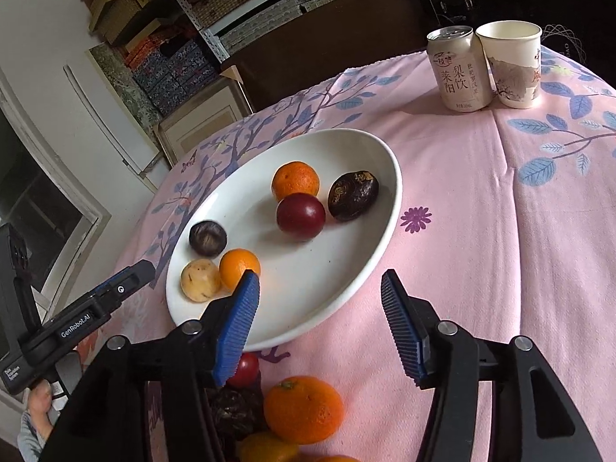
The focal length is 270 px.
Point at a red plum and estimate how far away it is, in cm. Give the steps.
Pixel: (301, 214)
Opposite edges: (278, 204), (323, 226)
Size in the image = √((323 − 278)² + (226 − 204)²) = 50 px
Actual size ≈ 4.1 cm
Distance from the camera = focal length × actual size ÷ size in the image = 270 × 4.1 ÷ 50 = 22.1 cm
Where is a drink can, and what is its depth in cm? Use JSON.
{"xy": [457, 69], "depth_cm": 22.7}
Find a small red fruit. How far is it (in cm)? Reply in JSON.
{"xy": [245, 369], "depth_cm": 16.1}
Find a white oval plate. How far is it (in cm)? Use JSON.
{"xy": [355, 259], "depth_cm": 19.6}
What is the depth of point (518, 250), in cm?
14.2
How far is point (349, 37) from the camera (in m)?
0.908
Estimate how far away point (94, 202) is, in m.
1.018
